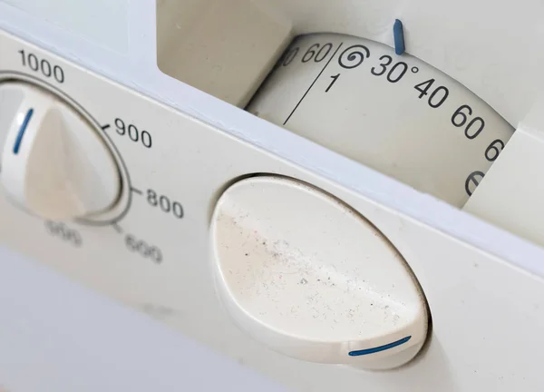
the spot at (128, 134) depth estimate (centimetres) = 23.8
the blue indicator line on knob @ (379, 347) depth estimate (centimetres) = 22.7
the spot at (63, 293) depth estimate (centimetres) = 30.5
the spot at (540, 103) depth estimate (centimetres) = 23.8
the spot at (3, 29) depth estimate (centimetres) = 23.7
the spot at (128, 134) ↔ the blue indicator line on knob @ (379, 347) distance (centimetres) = 6.4
